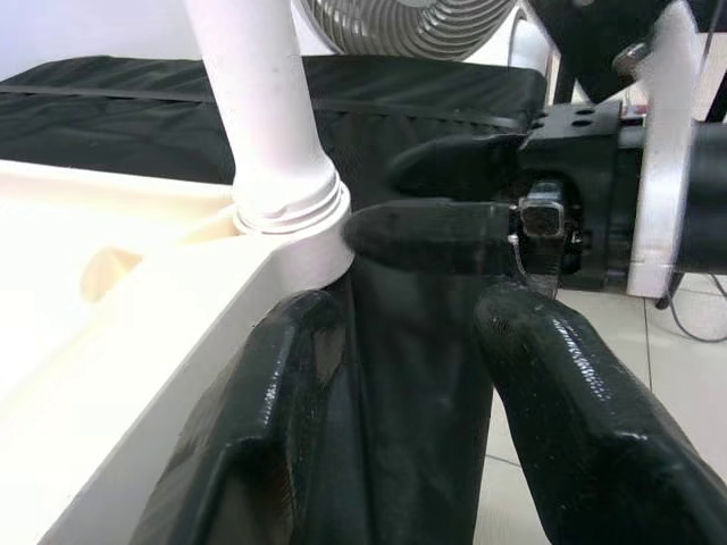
**Tell me the distance between the spot at pixel [386, 470] and the spot at pixel [577, 151]. [cm]**
My estimate is 12.6 cm.

**Tell me the distance between the spot at pixel [389, 253] and the spot at pixel [399, 399]. [cm]**
My estimate is 6.1 cm.

**Tell me the distance between the spot at pixel [309, 158] and the spot at pixel [690, 162]. [cm]**
My estimate is 13.7 cm.

**What depth does the camera see the spot at pixel [389, 253] at in cm?**
It's 17.2 cm away.

